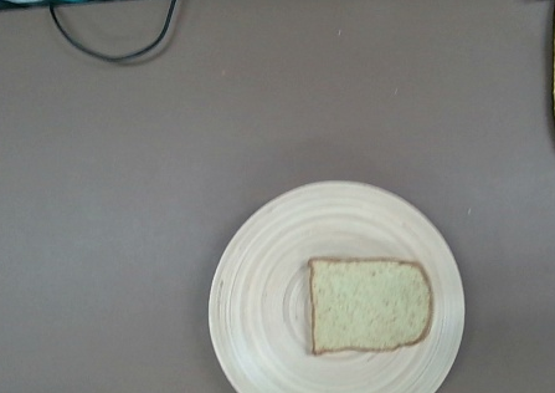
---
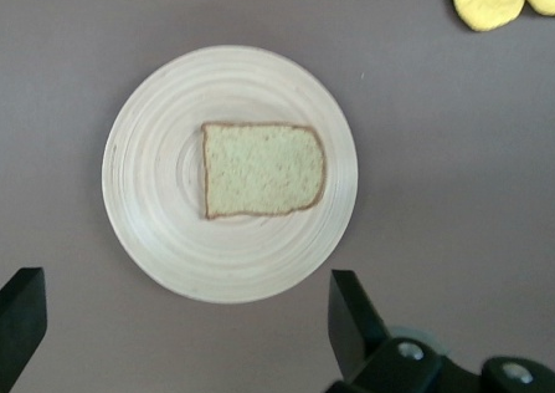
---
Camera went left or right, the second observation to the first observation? left
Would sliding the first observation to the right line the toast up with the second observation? no
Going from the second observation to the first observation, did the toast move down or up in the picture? down
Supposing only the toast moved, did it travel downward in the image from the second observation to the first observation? yes
